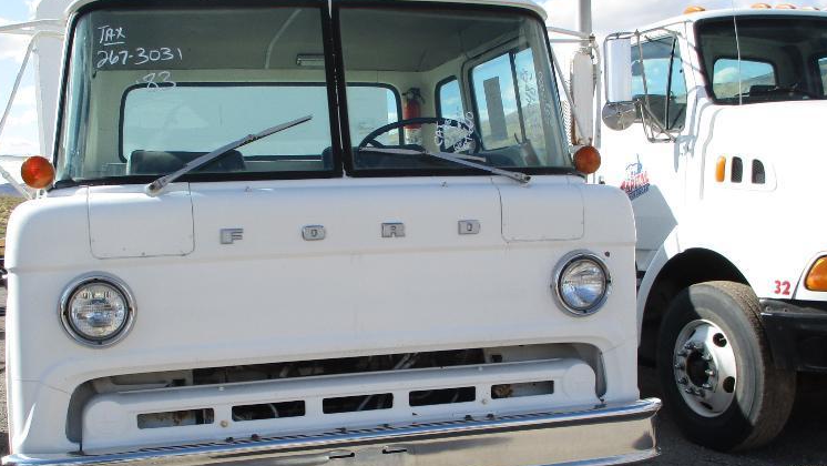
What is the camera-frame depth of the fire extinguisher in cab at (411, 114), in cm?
412.1
